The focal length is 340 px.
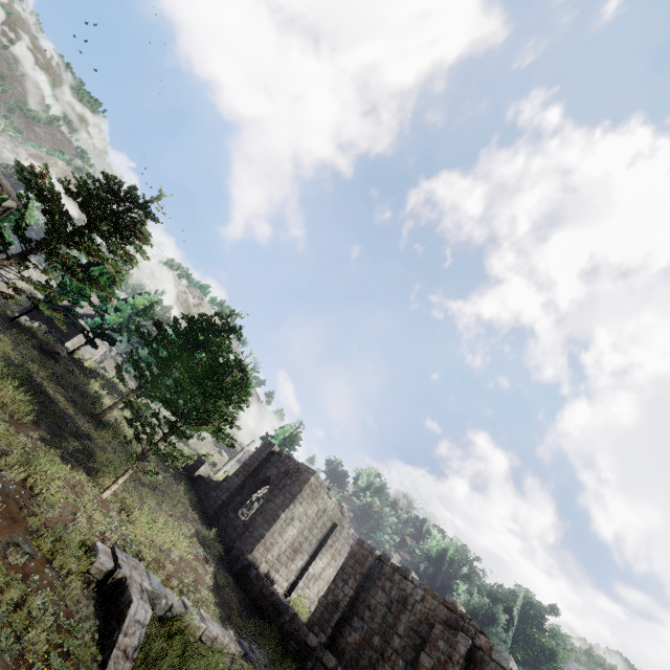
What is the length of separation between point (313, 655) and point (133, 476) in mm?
11553

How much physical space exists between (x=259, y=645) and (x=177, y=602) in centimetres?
494

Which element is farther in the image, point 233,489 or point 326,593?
point 233,489

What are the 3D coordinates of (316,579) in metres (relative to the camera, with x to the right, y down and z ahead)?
(-1.26, 16.75, 22.95)

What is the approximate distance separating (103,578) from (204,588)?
6.08m

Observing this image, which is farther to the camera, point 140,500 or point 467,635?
point 140,500

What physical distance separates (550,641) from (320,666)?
45197 mm

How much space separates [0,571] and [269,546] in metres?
14.8

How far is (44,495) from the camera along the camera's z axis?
9758 millimetres

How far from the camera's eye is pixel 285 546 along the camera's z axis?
2066 cm

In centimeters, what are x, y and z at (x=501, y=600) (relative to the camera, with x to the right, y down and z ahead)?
(2269, 3607, 4553)

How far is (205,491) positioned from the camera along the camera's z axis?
24.0 m

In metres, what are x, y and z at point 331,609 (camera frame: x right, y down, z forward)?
(-0.17, 12.46, 15.20)

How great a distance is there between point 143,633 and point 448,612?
11.2 metres

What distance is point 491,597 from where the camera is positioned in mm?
46156

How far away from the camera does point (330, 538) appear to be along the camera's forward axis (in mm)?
22844

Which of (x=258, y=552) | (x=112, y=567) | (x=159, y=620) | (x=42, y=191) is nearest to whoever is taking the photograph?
(x=112, y=567)

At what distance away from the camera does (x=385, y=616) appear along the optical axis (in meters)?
14.3

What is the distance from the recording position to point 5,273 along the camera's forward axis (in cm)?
4106

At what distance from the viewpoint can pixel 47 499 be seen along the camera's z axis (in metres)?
9.77

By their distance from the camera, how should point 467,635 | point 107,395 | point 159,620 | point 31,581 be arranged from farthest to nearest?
point 107,395, point 467,635, point 159,620, point 31,581

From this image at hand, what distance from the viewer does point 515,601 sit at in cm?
4497

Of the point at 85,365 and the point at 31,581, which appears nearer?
the point at 31,581
